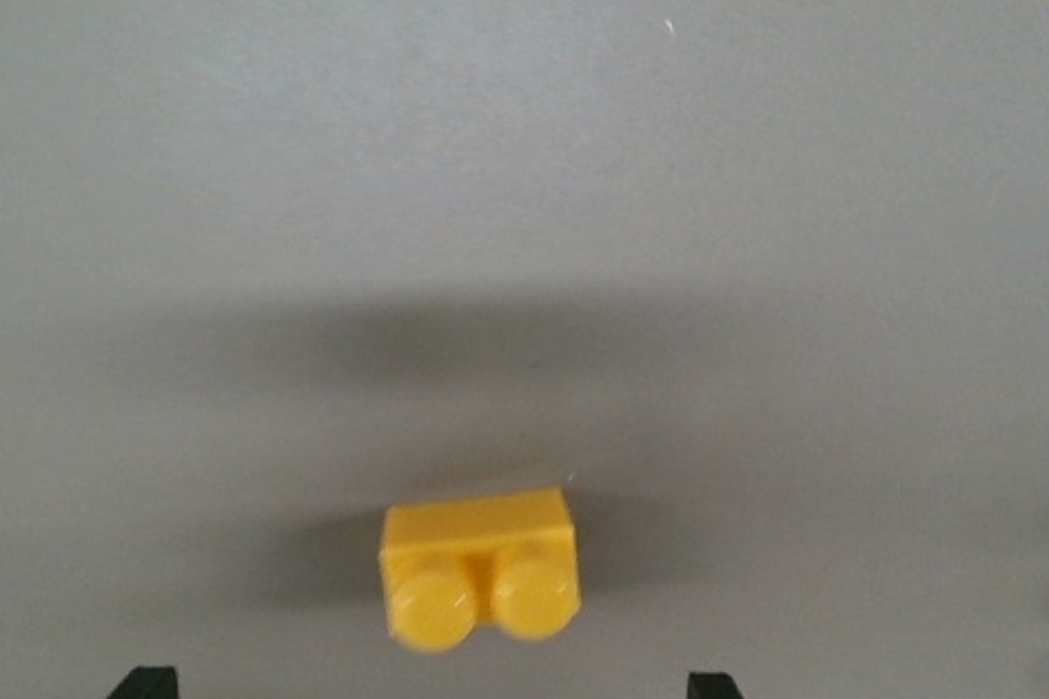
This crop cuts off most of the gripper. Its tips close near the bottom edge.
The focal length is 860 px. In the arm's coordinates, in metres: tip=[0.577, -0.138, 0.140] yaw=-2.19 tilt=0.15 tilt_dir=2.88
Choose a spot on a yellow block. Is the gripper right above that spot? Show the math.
Yellow block: pixel (466, 564)
Spot straight below the gripper: (438, 445)
Gap right in the image ≈ 0.008 m
Gap up in the image ≈ -0.029 m
Image right, in the arm's axes = (cos(yaw), sin(yaw)) = (cos(-2.19), sin(-2.19)) = (-0.580, -0.814)
Image up, in the arm's axes = (-sin(yaw), cos(yaw)) = (0.814, -0.580)
Move = gap right × image right + gap up × image up = 0.008 × (-0.580, -0.814) + (-0.029) × (0.814, -0.580) = (-0.028, 0.010) m
New position = tip + move = (0.577, -0.138) + (-0.028, 0.010) = (0.549, -0.128) m
Distance to move = √((-0.028)² + 0.010²) = 0.030 m
Lined up (within 0.02 m)? 0.030 ≥ 0.02, so no
